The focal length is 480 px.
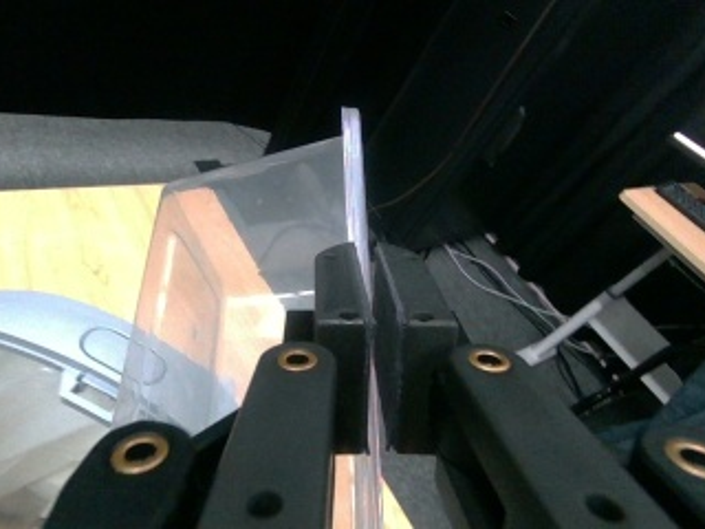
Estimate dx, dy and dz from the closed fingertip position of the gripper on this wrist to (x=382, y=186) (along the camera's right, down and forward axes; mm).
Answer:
(96, -270, 1514)

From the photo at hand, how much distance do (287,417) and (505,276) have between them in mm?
2205

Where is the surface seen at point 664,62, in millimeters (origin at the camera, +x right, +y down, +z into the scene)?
(1012, -659, 1634)

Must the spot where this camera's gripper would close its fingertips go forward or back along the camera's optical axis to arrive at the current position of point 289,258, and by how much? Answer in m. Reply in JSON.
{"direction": "forward", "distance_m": 0.078}

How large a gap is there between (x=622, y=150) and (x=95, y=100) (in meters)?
1.802

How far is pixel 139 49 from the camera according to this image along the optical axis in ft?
4.347

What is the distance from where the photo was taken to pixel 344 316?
80 mm

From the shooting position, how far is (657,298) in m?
1.674

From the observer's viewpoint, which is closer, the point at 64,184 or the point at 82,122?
the point at 64,184

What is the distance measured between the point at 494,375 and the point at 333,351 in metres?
0.025

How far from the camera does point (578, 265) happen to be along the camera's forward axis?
6.628 ft

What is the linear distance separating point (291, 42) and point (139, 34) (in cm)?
49.0

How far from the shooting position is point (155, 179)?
1535mm

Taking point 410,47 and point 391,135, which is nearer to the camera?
point 410,47

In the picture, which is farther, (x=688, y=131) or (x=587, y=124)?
(x=587, y=124)

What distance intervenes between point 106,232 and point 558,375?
1.720m

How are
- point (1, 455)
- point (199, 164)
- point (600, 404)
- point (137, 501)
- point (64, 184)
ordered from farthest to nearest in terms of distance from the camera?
point (199, 164) > point (64, 184) > point (600, 404) > point (1, 455) > point (137, 501)

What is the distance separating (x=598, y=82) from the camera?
1664 mm

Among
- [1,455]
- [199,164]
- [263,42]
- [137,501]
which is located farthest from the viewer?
[199,164]

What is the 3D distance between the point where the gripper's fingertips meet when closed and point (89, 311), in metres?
0.174

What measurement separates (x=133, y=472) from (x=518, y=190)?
2.172 meters

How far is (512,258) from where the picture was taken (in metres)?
2.243

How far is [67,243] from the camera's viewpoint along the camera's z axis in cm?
53.6

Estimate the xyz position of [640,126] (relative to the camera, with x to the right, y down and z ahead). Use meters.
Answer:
(1.005, -0.485, 1.754)

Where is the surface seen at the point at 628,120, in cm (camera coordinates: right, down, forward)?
(96.0, -50.4, 173.9)

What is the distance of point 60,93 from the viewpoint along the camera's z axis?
130.3 centimetres

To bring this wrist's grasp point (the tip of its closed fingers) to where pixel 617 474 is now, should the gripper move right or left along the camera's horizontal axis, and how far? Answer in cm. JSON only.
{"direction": "right", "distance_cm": 2.8}
